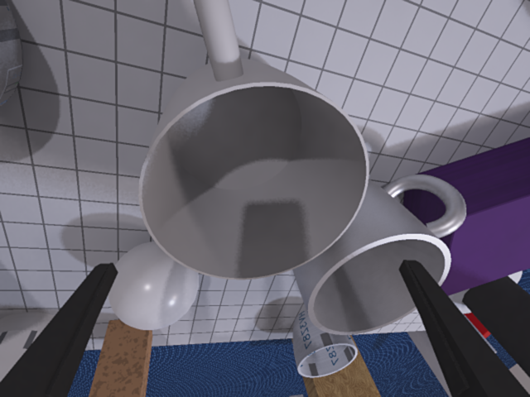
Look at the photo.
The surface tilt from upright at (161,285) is 40 degrees.
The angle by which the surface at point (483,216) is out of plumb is 89 degrees.
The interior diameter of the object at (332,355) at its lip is 2.2 inches.
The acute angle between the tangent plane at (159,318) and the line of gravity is 80 degrees.
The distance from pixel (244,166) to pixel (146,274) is 3.5 inches.
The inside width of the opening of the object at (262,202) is 3.4 inches.
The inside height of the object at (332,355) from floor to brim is 1.7 inches.
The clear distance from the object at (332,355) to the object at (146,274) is 5.0 inches.
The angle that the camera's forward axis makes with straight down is 36 degrees.
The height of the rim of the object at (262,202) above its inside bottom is 2.9 inches.
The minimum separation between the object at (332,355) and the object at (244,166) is 6.1 inches.
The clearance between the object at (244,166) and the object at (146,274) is 1.5 inches.
